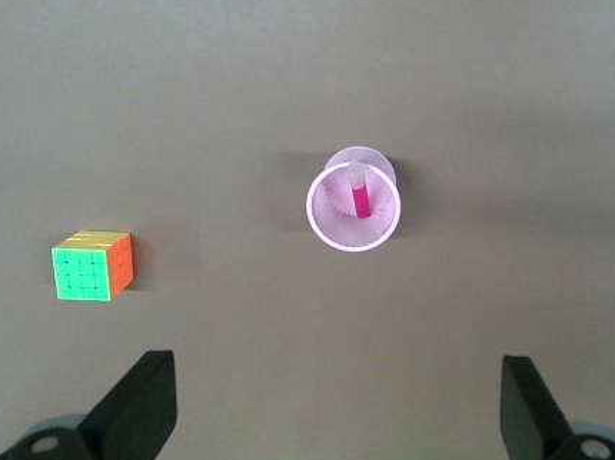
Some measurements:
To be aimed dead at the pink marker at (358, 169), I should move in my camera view up.
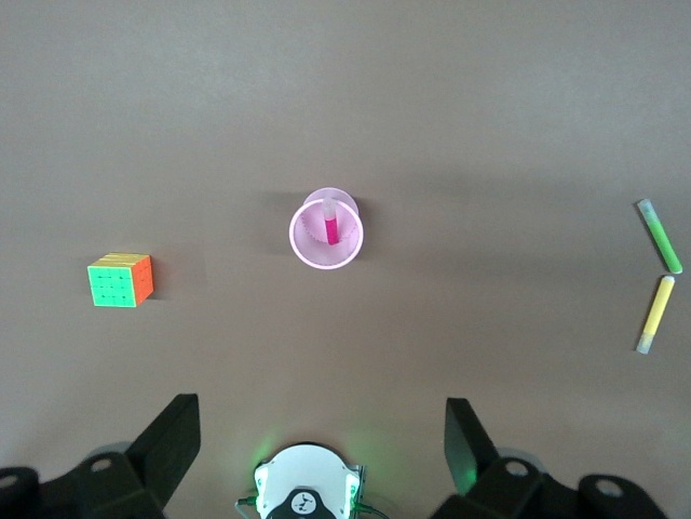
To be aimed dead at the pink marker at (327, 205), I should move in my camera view up.
